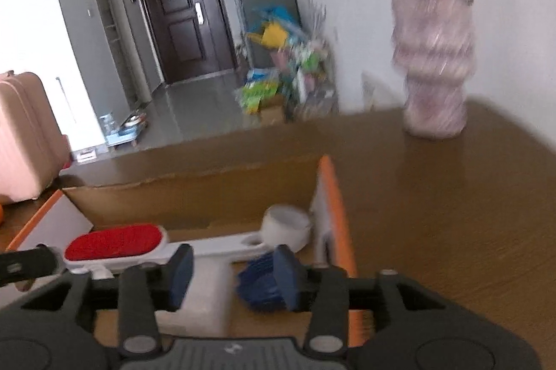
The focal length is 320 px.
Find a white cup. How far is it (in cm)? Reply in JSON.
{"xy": [287, 225], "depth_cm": 27.5}
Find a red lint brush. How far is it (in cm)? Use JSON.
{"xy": [114, 244], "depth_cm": 31.5}
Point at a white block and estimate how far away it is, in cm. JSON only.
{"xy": [206, 300], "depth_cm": 21.6}
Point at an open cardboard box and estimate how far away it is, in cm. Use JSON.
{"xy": [331, 193], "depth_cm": 24.6}
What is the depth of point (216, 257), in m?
0.291
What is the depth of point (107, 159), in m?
0.610
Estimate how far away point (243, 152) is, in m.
0.497
